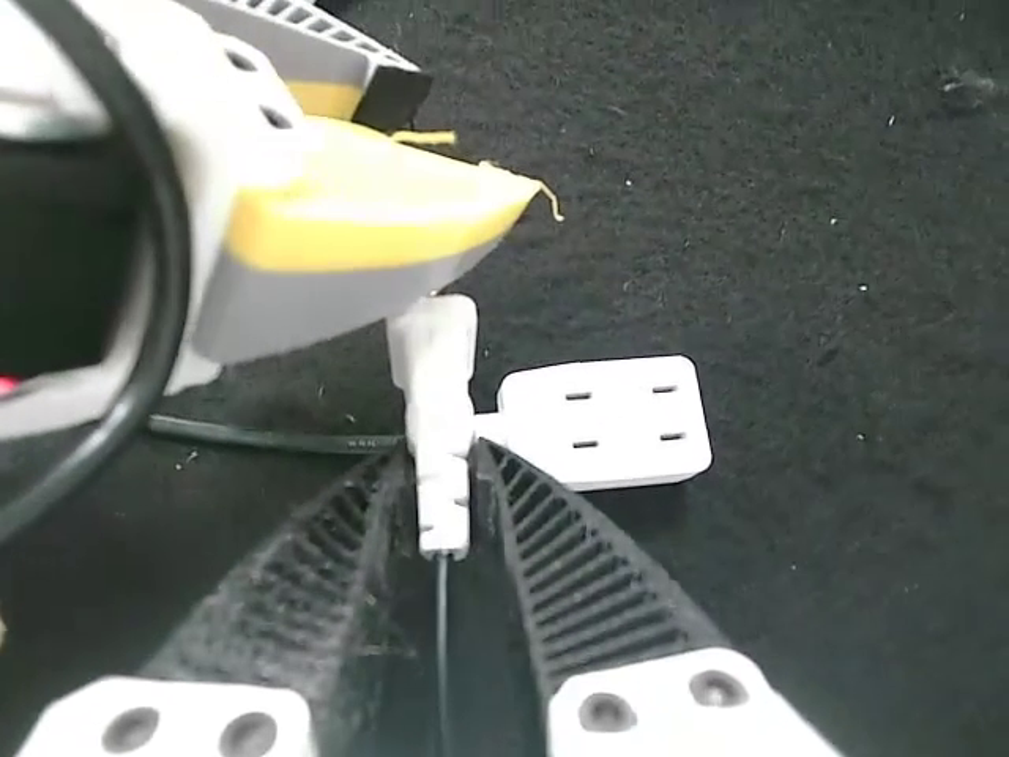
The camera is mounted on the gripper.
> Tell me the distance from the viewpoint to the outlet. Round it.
17 cm
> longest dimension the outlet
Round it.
5 cm
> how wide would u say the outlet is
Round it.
3 cm
